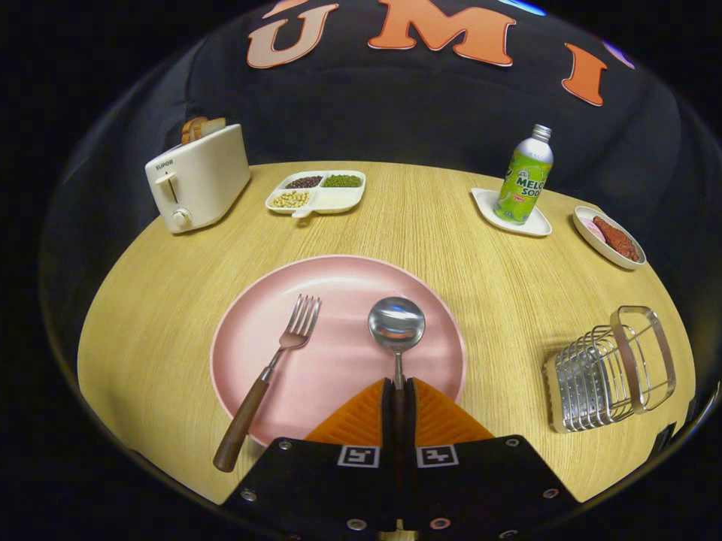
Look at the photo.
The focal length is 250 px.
camera to the worktop @ [498, 293] distance pls
Approx. 23.8 cm
Give an estimate of the distance between the worktop @ [498, 293] and the pink plate @ [341, 361].
Approx. 18.3 cm
i need the depth for the surface at [345, 287]
Approx. 24.3 cm
Which is at a greater distance from the camera, the pink plate @ [341, 361] or the fork @ [255, 399]?
The pink plate
How far from the camera would you say the surface at [488, 213] is?
Approx. 35.6 cm
Between the surface at [456, 204] and the surface at [367, 445], which is at greater depth?
The surface at [456, 204]
What's the depth to the surface at [508, 418]?
Approx. 13.8 cm
